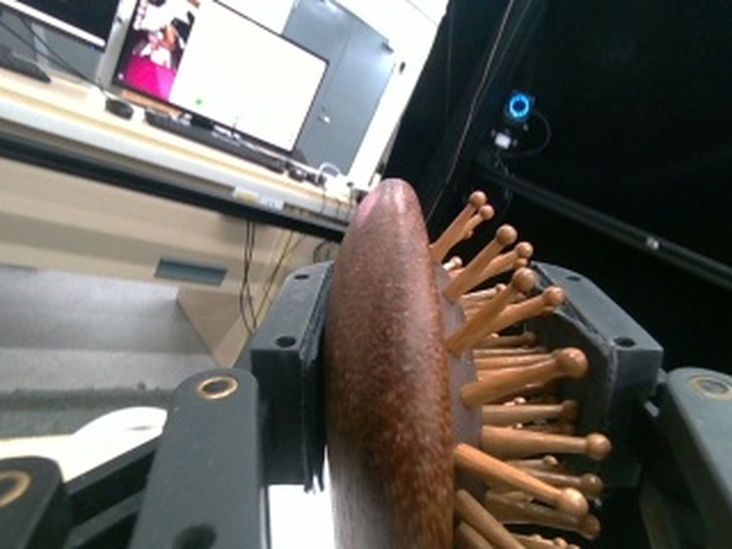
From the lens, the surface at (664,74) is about 117 centimetres away.
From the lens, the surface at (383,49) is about 477 centimetres away.
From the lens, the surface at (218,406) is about 7 centimetres away.
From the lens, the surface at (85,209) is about 128 centimetres away.
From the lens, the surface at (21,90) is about 113 centimetres away.
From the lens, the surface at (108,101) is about 134 centimetres away.
